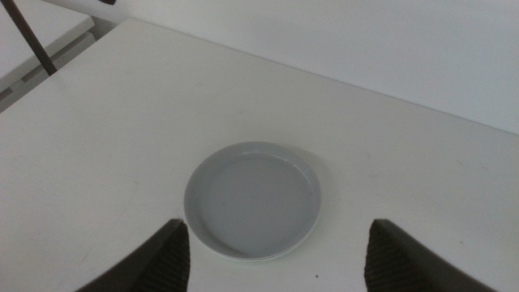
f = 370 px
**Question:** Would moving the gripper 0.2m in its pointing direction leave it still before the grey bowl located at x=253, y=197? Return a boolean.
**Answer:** True

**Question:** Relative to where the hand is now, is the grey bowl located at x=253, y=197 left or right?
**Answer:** Left

